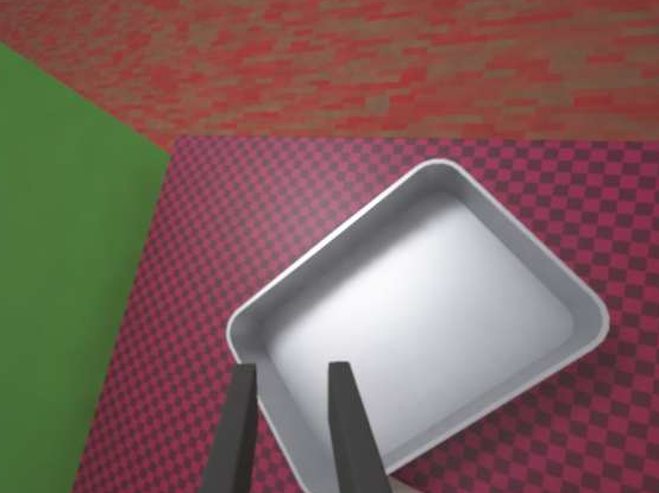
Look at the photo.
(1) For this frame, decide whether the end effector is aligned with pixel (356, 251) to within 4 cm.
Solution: no
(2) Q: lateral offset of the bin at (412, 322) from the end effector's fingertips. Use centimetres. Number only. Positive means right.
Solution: 13
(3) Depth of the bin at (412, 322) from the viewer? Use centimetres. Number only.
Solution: 38
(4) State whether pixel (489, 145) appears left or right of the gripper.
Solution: right
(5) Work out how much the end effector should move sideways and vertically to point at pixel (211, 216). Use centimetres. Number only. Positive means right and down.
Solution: (-11, -1)
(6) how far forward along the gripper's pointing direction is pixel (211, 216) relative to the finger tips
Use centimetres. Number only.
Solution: 42
